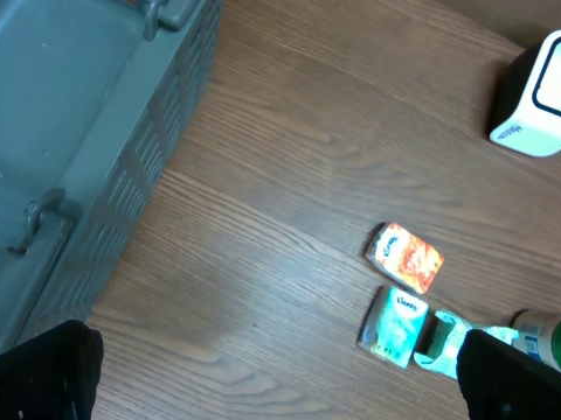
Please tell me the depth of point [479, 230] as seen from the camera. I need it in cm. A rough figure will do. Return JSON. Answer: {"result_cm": 47}
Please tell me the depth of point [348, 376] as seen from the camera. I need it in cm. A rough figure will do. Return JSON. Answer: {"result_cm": 42}
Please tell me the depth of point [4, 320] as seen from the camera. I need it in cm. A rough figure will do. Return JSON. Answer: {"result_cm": 16}
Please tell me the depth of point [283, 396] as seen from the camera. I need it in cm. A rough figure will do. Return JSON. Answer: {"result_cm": 41}
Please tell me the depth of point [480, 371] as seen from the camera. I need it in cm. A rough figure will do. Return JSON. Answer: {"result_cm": 9}
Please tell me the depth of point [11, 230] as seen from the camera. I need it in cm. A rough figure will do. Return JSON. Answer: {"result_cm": 37}
